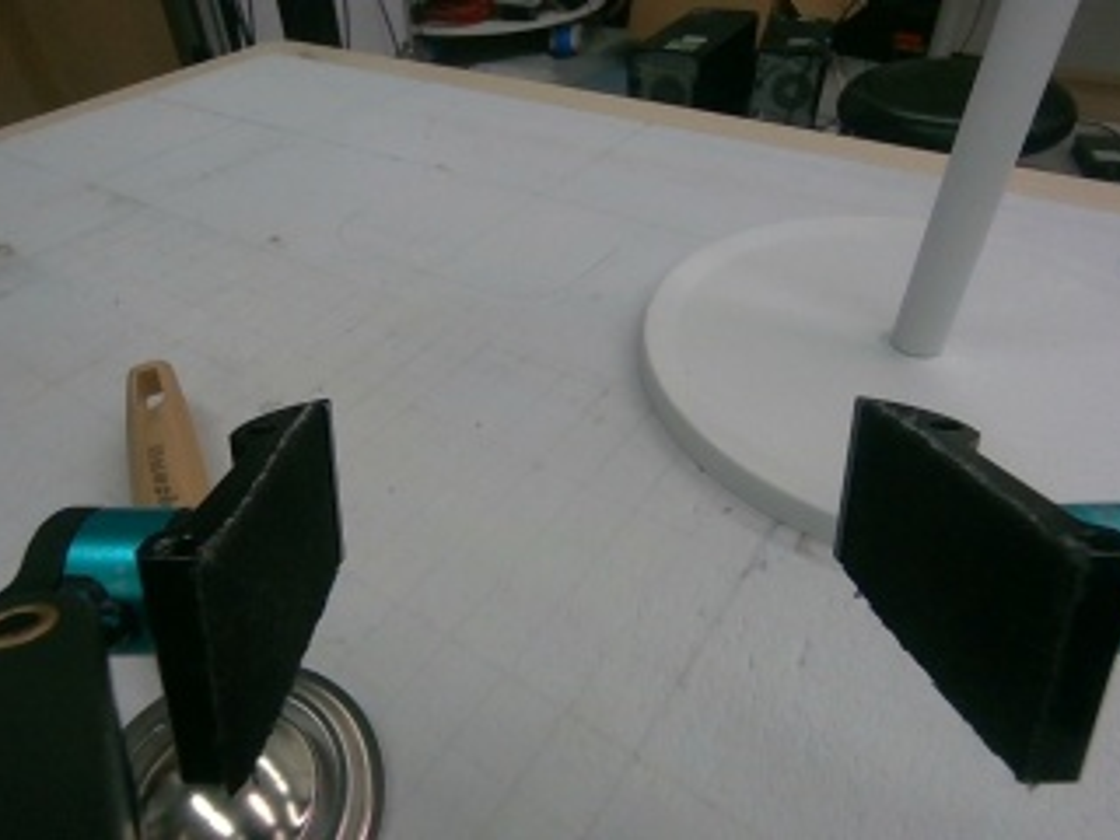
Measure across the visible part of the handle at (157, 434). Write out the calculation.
Physical span: about 2.1 cm
Edge pixels: (129, 437), (195, 431)
Span in pixels = sqrt((195 - 129)^2 + (437 - 431)^2) = 66 px
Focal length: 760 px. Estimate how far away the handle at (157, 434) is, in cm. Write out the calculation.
Depth = focal length * physical span / span in pixels = 760 * 2.1 / 66 = 24.2 cm
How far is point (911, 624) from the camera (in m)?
0.087
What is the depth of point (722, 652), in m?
0.206
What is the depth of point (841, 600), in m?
0.217
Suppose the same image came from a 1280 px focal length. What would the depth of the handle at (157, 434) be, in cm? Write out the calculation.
Depth = focal length * physical span / span in pixels = 1280 * 2.1 / 66 = 40.7 cm
